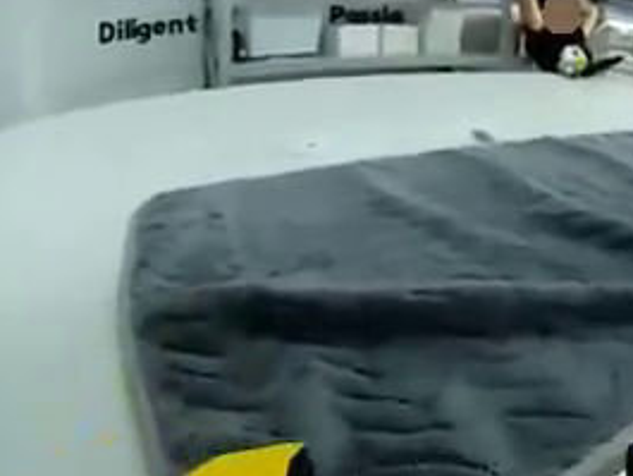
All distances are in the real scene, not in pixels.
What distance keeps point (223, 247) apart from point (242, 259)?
20 mm

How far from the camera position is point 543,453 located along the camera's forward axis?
5.25 inches

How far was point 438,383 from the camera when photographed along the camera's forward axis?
17.0 cm

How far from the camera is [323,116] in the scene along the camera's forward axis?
673 mm

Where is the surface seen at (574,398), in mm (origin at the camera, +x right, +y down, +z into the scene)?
(86, 57, 152)

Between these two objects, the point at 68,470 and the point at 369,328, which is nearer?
the point at 68,470

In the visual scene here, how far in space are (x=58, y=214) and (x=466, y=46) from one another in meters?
2.798

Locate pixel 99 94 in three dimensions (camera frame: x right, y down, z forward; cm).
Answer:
(-116.8, -70.3, 239.1)

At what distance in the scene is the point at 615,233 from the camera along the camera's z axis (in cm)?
26.2

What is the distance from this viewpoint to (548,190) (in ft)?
1.087

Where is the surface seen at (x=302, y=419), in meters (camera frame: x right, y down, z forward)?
(-0.007, 0.058, 0.158)

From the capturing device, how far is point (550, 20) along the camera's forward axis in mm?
2276

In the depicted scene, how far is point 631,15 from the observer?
3.288 metres

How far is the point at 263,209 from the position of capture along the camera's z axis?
334mm

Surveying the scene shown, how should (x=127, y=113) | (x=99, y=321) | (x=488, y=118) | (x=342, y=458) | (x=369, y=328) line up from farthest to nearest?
(x=127, y=113) → (x=488, y=118) → (x=99, y=321) → (x=369, y=328) → (x=342, y=458)

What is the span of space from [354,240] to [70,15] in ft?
8.343

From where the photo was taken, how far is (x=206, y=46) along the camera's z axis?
251.2 centimetres

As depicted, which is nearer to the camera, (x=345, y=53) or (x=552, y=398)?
(x=552, y=398)

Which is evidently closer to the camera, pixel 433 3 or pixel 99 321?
pixel 99 321

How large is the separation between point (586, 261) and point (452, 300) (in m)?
0.092

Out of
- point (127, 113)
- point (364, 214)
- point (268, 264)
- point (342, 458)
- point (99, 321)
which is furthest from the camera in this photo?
point (127, 113)

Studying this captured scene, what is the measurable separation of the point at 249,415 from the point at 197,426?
1.9 cm

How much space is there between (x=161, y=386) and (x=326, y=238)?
138 millimetres
